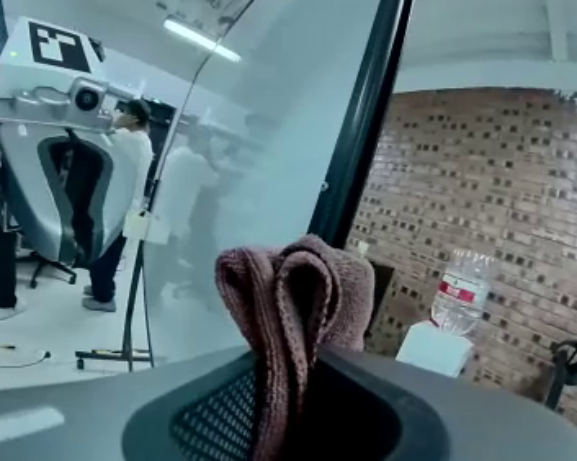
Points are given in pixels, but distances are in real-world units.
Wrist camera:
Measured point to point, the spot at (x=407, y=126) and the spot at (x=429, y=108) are 0.21 m apart.
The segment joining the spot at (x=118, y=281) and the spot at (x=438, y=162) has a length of 2.73 m.
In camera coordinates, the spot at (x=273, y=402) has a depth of 0.09 m.
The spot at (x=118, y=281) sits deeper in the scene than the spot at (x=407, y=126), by 0.29 m.
